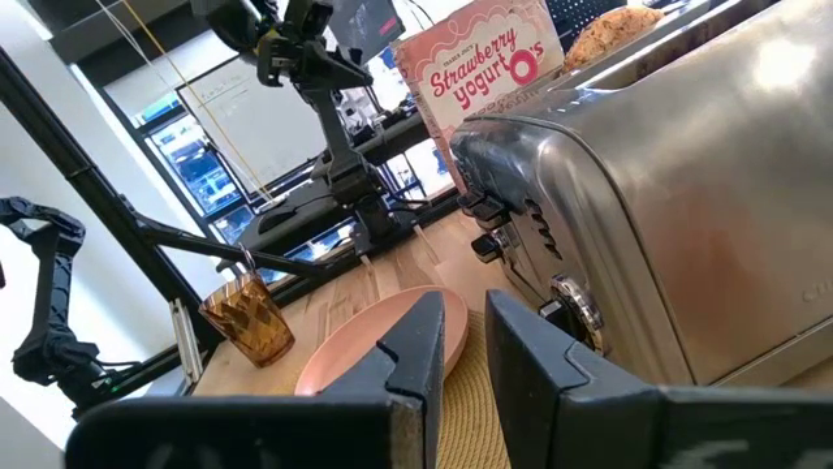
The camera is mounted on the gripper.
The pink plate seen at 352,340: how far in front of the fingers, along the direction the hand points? Around 307 mm to go.
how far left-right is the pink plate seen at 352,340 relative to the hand It comes to 93 mm to the left.
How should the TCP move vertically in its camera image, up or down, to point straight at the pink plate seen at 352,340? Down.
